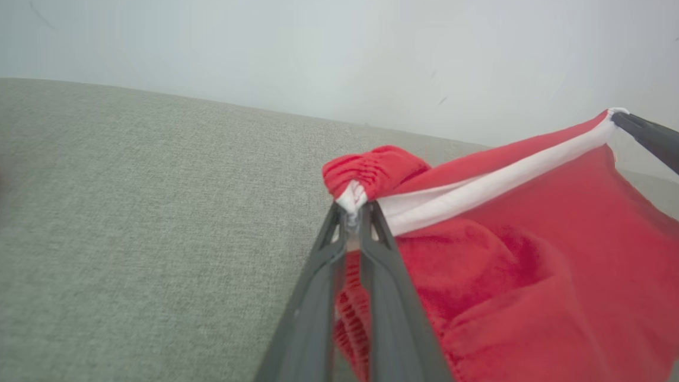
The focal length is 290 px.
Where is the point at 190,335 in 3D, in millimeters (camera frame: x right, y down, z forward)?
(-62, 61, 119)

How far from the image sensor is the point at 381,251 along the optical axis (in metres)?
0.079

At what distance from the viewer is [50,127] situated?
0.696 feet

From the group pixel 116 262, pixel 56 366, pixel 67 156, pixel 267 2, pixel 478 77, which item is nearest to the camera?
pixel 56 366

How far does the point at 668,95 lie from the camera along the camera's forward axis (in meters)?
0.511

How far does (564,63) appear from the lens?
1.530ft

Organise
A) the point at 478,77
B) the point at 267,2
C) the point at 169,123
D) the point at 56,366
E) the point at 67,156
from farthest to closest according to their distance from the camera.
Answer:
the point at 478,77 → the point at 267,2 → the point at 169,123 → the point at 67,156 → the point at 56,366

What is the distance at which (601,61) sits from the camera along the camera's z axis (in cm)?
46.7

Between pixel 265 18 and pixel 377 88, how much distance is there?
0.191 meters

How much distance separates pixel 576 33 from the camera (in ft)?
1.437

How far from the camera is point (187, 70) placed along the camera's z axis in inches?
16.99

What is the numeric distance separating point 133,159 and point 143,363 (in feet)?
0.461

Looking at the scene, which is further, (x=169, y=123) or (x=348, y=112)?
(x=348, y=112)

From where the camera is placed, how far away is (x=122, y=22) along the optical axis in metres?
0.388

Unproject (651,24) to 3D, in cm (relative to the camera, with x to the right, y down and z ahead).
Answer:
(51.9, -27.9, 43.2)

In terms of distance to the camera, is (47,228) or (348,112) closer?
(47,228)

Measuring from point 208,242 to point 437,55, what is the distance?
0.440 m

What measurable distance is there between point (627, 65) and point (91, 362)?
76.7 cm

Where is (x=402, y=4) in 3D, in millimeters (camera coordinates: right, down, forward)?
(89, -263, 403)

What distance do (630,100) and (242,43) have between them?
70.8 centimetres

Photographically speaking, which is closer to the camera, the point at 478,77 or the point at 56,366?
the point at 56,366

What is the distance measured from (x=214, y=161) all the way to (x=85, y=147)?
8.7 cm

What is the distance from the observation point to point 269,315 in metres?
0.131
